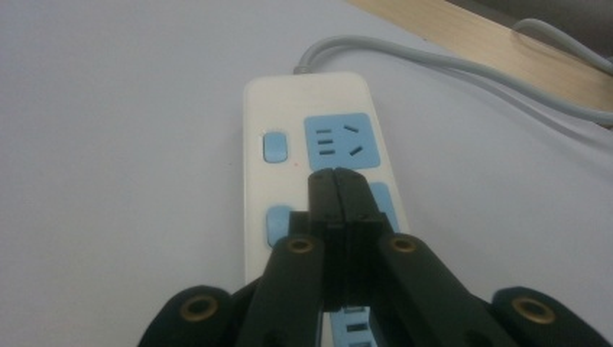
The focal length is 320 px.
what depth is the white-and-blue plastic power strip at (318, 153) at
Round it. 15 cm
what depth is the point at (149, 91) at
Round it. 21 cm
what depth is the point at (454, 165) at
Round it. 19 cm
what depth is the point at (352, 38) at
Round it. 24 cm
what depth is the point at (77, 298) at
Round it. 15 cm
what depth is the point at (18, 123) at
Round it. 20 cm
